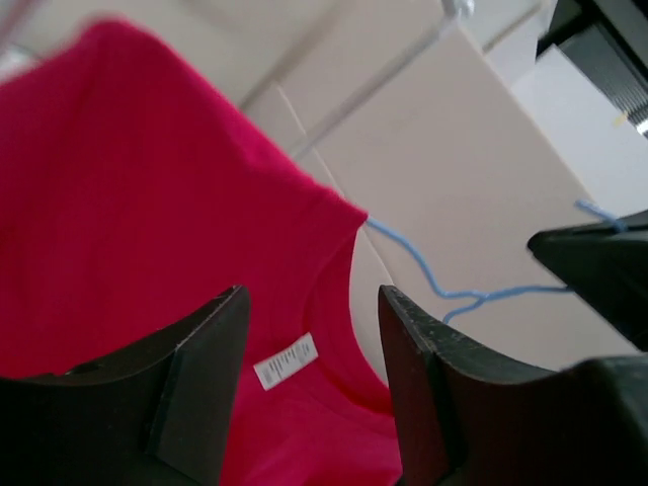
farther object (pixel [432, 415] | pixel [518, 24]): Pixel [518, 24].
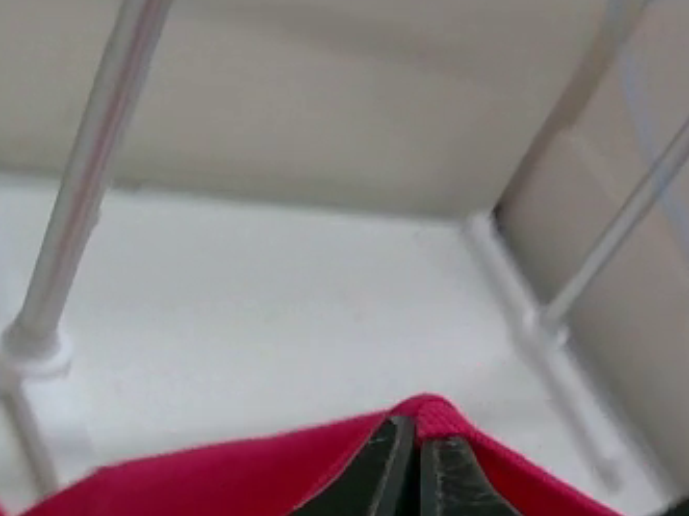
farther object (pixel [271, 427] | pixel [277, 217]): Pixel [277, 217].
